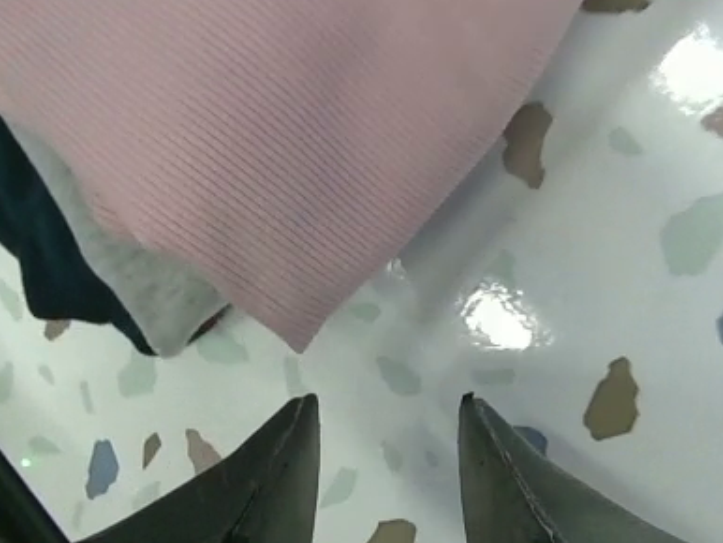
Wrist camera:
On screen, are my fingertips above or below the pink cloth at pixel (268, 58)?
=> Below
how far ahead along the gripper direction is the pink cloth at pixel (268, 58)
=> ~3.6 centimetres
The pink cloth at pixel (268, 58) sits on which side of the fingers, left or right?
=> Left
